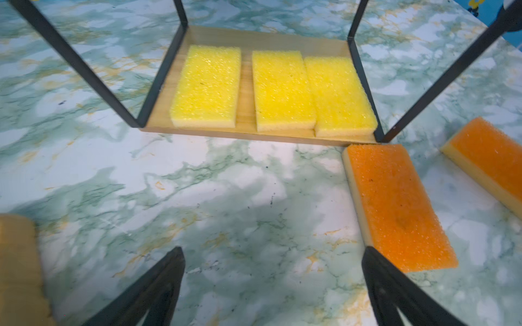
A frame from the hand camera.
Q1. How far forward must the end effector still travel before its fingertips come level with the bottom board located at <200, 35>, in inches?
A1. Roughly 11.2 inches ahead of the tips.

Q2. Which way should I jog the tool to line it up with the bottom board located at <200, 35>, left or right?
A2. I'd say left.

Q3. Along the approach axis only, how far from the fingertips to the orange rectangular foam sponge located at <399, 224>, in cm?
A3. About 6.1 centimetres, forward only.

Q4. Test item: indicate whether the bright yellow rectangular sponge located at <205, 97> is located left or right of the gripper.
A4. Easy: left.

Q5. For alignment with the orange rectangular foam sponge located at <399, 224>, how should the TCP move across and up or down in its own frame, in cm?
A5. It's 11.9 centimetres right and 4.6 centimetres down.

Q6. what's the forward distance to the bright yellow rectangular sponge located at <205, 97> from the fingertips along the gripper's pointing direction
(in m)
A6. It's 0.149 metres.

